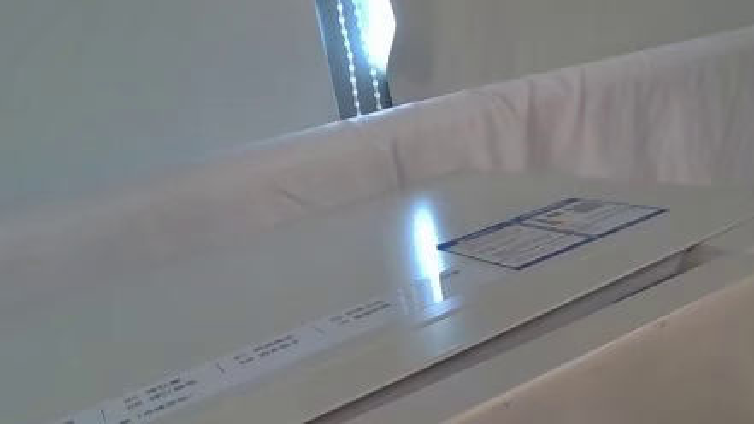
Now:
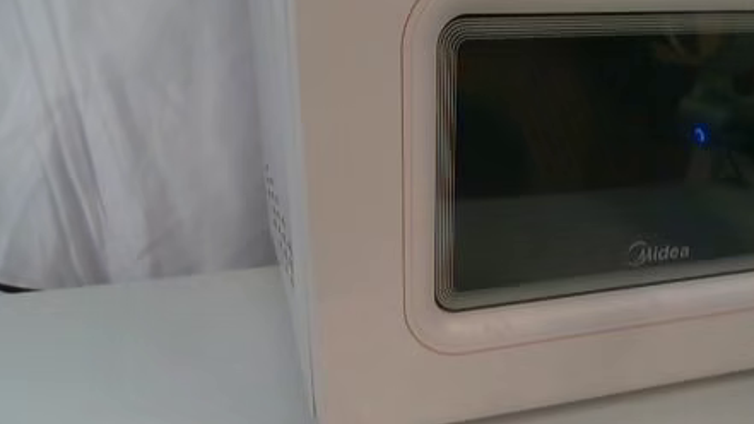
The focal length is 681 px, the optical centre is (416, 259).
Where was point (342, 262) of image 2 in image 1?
out of view
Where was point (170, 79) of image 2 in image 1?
out of view
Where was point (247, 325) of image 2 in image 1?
out of view
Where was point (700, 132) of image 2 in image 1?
out of view
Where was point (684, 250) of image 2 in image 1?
out of view
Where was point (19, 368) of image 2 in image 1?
out of view
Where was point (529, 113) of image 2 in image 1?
out of view
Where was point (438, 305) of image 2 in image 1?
out of view
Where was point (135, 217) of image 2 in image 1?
out of view
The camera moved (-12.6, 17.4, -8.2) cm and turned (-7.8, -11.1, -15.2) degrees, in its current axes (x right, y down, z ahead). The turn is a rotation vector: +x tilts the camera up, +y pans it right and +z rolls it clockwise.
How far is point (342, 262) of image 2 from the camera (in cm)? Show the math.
Match in image 1: out of view, so can't triangulate
Depth ≈ 27.1 cm
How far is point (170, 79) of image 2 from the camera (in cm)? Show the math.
Match in image 1: out of view, so can't triangulate
Depth ≈ 52.9 cm
